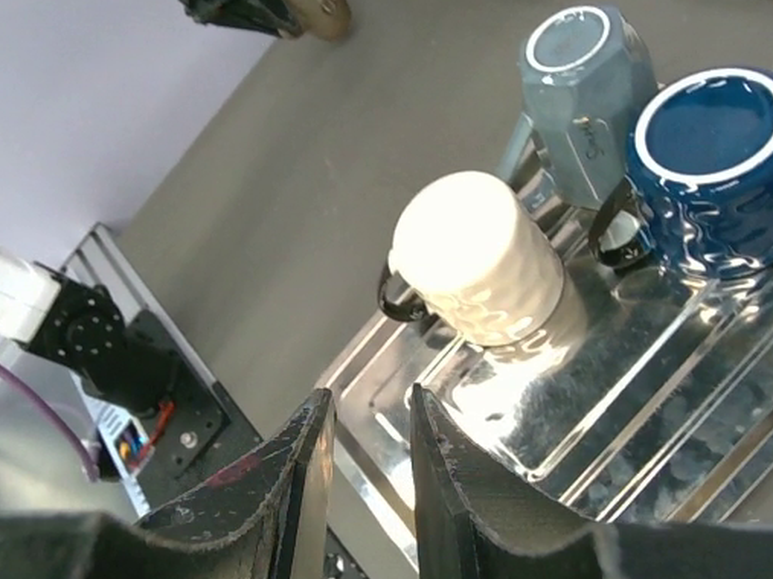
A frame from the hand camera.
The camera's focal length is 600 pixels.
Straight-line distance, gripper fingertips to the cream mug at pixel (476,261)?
Something like 20.4 cm.

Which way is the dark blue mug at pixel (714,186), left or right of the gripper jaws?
right

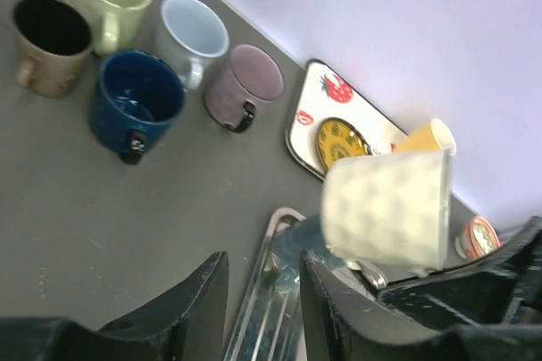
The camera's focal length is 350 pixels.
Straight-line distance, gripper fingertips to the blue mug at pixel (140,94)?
Something like 34.6 cm.

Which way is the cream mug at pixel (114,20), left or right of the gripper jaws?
left

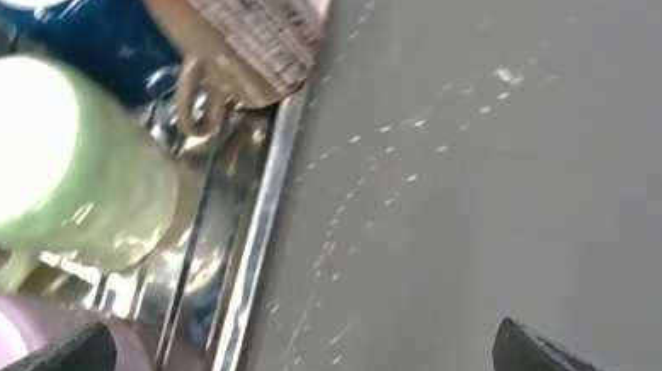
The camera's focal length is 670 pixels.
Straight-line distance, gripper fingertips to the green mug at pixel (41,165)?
Something like 17.2 cm.

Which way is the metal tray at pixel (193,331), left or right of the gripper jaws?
left

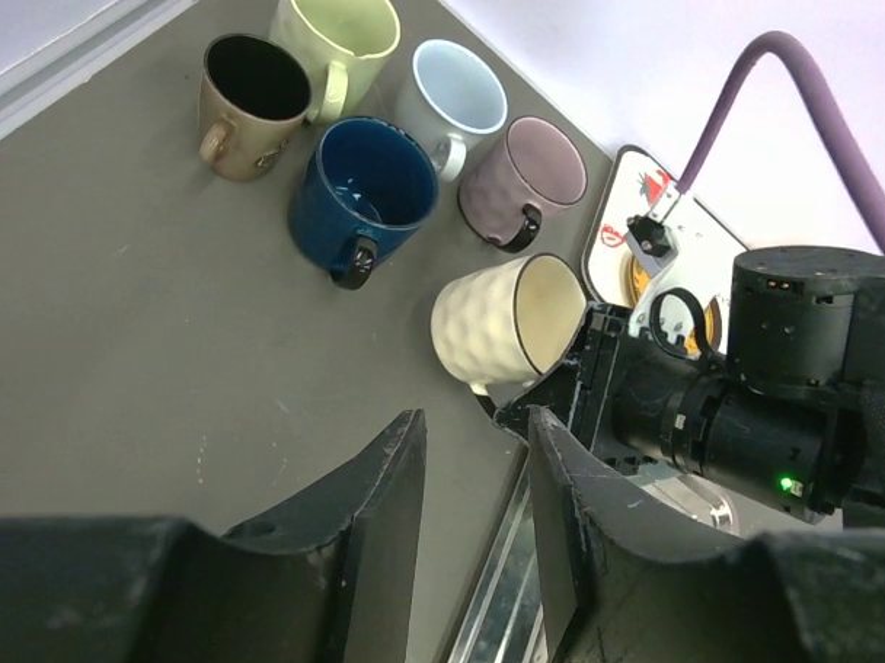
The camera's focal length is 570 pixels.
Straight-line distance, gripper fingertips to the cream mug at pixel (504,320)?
Something like 22.0 cm.

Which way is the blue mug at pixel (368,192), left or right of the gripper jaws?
left

